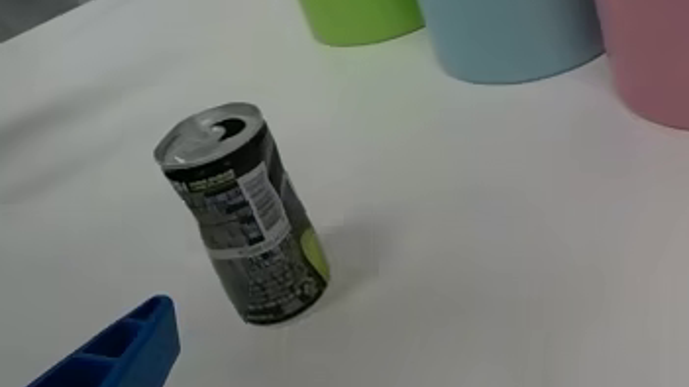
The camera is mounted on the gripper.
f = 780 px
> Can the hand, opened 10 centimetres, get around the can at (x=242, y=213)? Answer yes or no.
yes
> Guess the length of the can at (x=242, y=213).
About 113 millimetres, I think.
